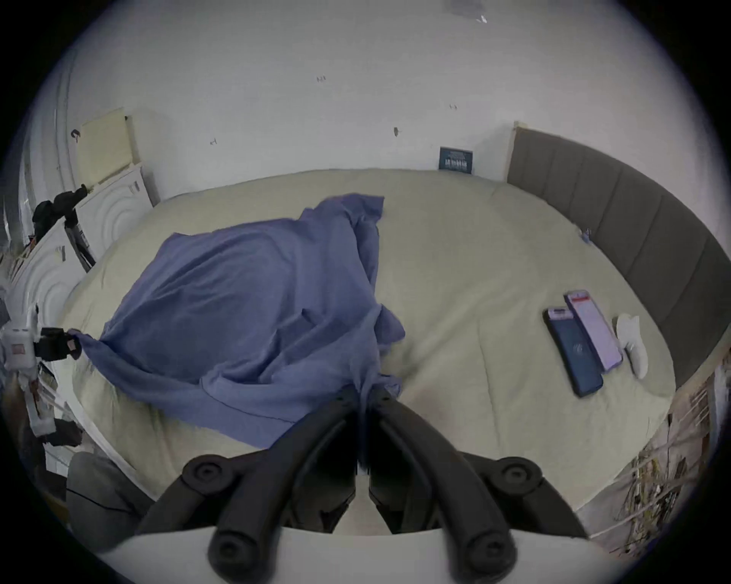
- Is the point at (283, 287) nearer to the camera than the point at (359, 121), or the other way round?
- The point at (283, 287) is the nearer one.
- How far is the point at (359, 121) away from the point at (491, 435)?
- Close to 113.7 cm.
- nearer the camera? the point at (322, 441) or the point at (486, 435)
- That would be the point at (322, 441).
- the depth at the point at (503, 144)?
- About 78.9 cm.
